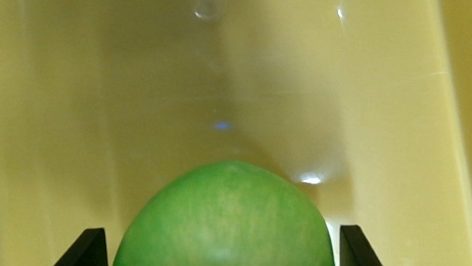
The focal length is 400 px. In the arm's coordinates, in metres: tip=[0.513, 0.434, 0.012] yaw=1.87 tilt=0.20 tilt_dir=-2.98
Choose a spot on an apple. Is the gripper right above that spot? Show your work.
Apple: at (228, 254)
Going straight down, the gripper lands at: (223, 233)
Offset right in the picture ~ 0.002 m
Offset up in the picture ~ 0.010 m, ignoring height (the point only appears below the landing spot because of the viewpoint)
Picture right, in the arm's axes = (cos(yaw), sin(yaw)) = (cos(1.87), sin(1.87)) = (-0.295, 0.956)
Picture up, in the arm's axes = (-sin(yaw), cos(yaw)) = (-0.956, -0.295)
Move = offset right * picture right + offset up * picture up = 0.002 * (-0.295, 0.956) + 0.010 * (-0.956, -0.295) = (-0.010, -0.001) m
New position = tip + move = (0.513, 0.434) + (-0.010, -0.001) = (0.503, 0.433) m
Distance to move = sqrt((-0.010)**2 + (-0.001)**2) = 0.010 m
Lined up (within 0.02 m)? 0.010 < 0.02, so yes
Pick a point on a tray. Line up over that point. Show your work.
Tray: at (310, 11)
Going straight down, the gripper lands at: (223, 233)
Offset right in the picture ~ 0.039 m
Offset up in the picture ~ 0.097 m
Picture right, in the arm's axes = (cos(yaw), sin(yaw)) = (cos(1.87), sin(1.87)) = (-0.295, 0.956)
Picture up, in the arm's axes = (-sin(yaw), cos(yaw)) = (-0.956, -0.295)
Move = offset right * picture right + offset up * picture up = 0.039 * (-0.295, 0.956) + 0.097 * (-0.956, -0.295) = (-0.104, 0.009) m
New position = tip + move = (0.513, 0.434) + (-0.104, 0.009) = (0.409, 0.443) m
Distance to move = sqrt((-0.104)**2 + 0.009**2) = 0.104 m
Lined up already (within 0.02 m)? 0.104 >= 0.02, so no
